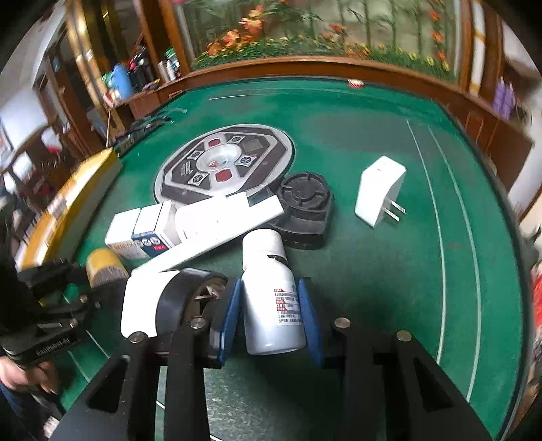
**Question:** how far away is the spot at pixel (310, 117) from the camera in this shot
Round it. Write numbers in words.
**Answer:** Twelve inches

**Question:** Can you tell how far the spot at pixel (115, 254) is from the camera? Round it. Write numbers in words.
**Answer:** Six inches

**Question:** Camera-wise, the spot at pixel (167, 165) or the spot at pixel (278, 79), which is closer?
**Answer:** The spot at pixel (167, 165)

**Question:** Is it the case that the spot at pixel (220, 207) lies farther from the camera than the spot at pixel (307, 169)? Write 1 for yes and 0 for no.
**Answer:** 0

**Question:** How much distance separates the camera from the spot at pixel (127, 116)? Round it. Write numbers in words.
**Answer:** Sixty inches

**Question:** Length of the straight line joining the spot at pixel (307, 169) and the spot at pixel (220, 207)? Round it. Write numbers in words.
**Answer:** Four inches

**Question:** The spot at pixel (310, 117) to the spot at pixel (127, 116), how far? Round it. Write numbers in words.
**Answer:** Eighty-five inches

